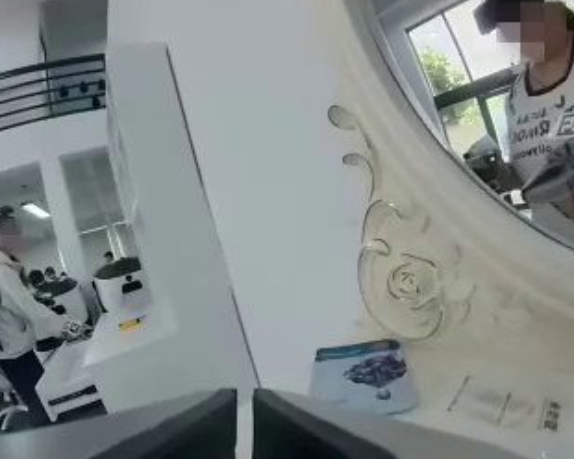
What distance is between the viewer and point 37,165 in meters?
2.21

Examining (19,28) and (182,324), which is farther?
(19,28)

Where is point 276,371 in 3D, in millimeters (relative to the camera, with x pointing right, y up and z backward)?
(-25, -485, -888)

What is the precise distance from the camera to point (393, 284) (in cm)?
31.6

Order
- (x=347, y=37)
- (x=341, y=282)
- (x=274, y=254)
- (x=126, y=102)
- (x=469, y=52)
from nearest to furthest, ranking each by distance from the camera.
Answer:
(x=469, y=52), (x=347, y=37), (x=341, y=282), (x=274, y=254), (x=126, y=102)

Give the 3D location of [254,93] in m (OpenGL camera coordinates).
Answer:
(-0.066, 0.310, -0.600)

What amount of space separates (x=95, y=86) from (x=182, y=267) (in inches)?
125.32

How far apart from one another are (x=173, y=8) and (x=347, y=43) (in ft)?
3.14

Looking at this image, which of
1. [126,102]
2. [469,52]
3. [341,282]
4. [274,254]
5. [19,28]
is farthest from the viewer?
[19,28]

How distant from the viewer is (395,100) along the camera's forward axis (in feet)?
0.89

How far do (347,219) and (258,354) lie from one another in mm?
752

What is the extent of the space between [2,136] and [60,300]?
6.556ft

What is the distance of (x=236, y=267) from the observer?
37.95 inches

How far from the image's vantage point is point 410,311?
319 millimetres

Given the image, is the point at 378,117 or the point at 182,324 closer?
the point at 378,117

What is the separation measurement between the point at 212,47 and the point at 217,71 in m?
0.08

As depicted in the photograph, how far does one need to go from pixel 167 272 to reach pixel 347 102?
0.83 meters

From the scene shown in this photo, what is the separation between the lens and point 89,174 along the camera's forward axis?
2912 mm

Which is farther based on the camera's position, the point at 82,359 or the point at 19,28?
the point at 19,28

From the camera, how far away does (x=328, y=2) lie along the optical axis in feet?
0.95

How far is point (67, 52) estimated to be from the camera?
2.69 metres

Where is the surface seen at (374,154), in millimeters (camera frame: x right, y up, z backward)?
(100, 84, -310)

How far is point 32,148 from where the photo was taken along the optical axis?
2134mm
